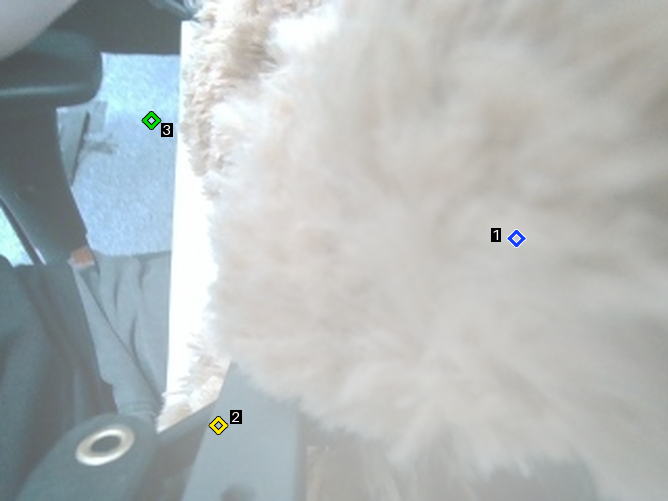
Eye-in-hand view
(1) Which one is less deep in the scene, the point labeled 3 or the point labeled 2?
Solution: the point labeled 2
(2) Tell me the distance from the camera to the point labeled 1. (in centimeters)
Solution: 5.3cm
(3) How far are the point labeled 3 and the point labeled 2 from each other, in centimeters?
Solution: 147.1cm
